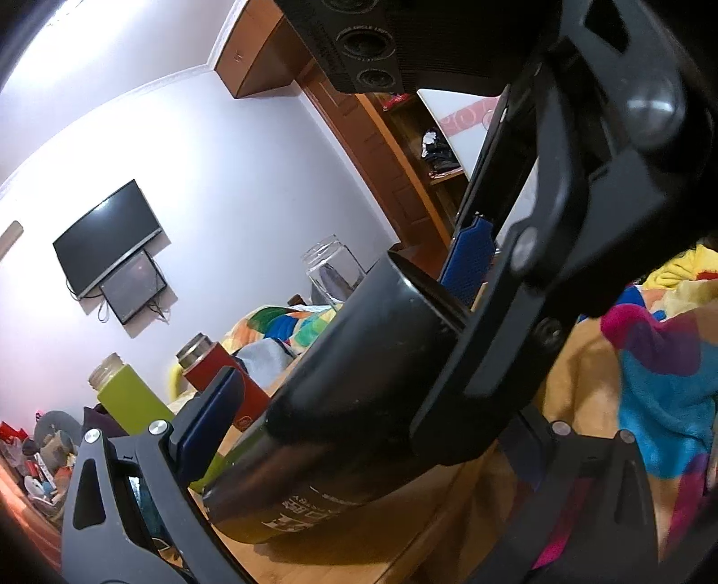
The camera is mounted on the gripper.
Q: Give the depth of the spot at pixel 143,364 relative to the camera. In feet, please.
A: Roughly 4.2 feet
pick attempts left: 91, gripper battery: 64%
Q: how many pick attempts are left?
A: 91 pick attempts
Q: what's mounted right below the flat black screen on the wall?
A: a smaller dark panel
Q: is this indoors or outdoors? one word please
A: indoors
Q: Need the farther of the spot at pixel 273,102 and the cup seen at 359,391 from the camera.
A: The spot at pixel 273,102
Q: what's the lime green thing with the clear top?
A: it's a bottle.
